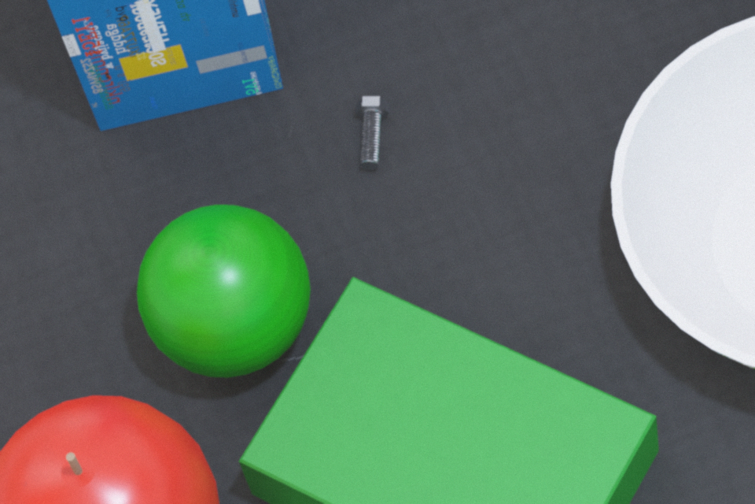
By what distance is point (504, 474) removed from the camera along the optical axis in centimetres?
80.1

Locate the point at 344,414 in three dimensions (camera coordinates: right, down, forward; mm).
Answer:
(-9, 47, 816)

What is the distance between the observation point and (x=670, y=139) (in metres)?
0.85

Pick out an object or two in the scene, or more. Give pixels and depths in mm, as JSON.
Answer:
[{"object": "ball", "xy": [223, 290], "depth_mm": 814}, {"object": "bolt", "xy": [371, 128], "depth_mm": 881}]

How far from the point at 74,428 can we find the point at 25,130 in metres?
0.15

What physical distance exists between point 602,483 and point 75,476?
0.15 m

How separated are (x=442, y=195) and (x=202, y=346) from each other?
0.10 metres

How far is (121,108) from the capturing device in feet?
2.92

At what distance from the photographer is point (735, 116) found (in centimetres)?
86.0

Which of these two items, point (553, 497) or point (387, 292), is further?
point (387, 292)

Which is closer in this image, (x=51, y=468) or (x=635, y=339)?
(x=51, y=468)

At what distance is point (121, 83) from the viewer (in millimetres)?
878

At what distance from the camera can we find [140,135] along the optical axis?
899 mm

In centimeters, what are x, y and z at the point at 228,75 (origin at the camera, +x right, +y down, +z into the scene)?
(-4.7, -5.5, 88.7)

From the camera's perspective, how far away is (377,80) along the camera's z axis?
898mm

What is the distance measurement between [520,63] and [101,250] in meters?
0.14

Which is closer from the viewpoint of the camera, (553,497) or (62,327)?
(553,497)

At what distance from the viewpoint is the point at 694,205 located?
854 millimetres
